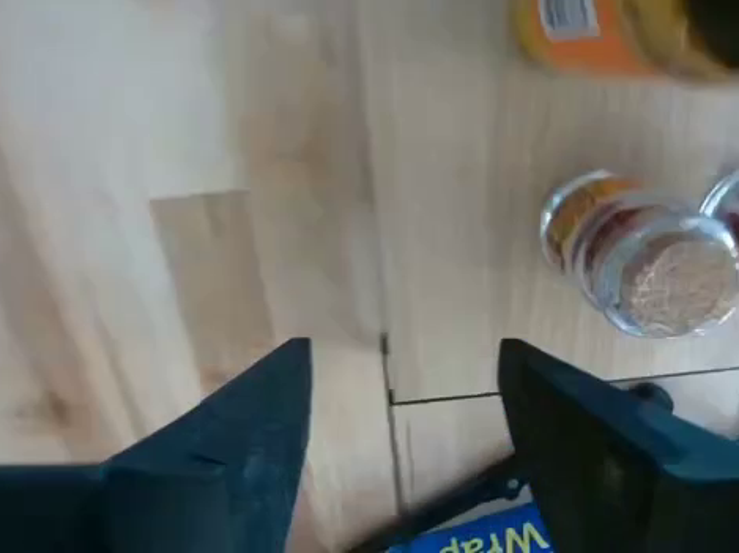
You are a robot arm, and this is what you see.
Best lateral move for the gripper to line up with the white label: right.
In this shot, the vertical image direction of the white label with respect to the jar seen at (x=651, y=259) is up.
Side of the cork stopper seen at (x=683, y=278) the gripper is on (as seen in the image): left
Side of the gripper the jar is on (as seen in the image): right
the on-screen vertical direction for getting the white label to the cork stopper is down
